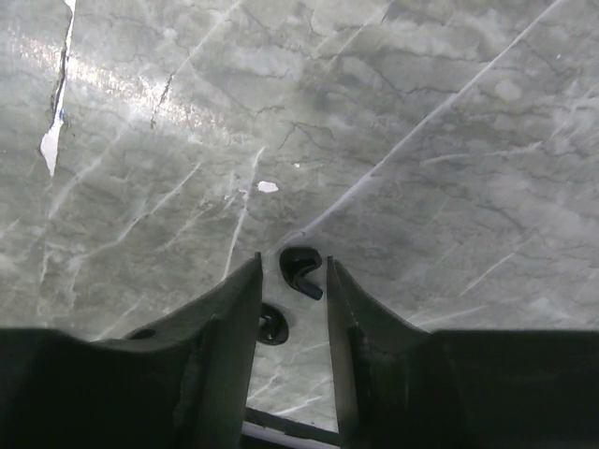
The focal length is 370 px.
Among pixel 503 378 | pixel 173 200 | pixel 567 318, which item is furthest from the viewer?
pixel 567 318

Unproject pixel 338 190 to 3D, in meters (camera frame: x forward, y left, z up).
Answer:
(0.153, -0.013, 0.013)

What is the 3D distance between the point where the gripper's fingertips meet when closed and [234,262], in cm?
3.5

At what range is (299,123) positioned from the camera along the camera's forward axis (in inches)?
5.56

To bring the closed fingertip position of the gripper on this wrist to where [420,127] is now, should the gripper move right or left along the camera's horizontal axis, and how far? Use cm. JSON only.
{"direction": "right", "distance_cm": 4.9}

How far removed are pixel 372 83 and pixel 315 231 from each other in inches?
2.55

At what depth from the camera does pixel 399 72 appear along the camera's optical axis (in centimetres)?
13.3

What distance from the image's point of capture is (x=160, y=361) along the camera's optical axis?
0.185ft

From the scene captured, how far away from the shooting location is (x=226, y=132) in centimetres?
14.3

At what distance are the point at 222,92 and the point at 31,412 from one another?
12.1 cm

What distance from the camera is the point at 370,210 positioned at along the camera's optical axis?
0.157 m

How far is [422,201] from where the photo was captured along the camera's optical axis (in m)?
0.155

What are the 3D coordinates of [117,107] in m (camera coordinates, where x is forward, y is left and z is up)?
(0.139, 0.072, 0.044)

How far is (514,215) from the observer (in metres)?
0.158

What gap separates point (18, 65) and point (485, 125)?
175 millimetres

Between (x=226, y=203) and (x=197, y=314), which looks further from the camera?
(x=226, y=203)

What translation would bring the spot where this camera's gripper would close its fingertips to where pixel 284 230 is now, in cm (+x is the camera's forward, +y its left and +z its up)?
(1.3, 0.4, 1.5)

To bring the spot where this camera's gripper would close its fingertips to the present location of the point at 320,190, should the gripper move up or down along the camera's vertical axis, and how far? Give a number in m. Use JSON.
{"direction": "up", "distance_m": 0.032}

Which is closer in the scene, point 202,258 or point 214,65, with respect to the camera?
point 214,65

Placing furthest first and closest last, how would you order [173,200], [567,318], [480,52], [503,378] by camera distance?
[567,318] > [173,200] > [480,52] > [503,378]

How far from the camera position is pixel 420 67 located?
13.2cm

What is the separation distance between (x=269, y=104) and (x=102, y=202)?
0.275ft

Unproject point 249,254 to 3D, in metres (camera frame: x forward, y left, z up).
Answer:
(0.168, 0.026, -0.015)

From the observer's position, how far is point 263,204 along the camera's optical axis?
0.513ft

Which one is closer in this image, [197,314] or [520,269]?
[197,314]

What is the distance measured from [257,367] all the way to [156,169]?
0.118 metres

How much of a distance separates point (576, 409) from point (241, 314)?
0.102m
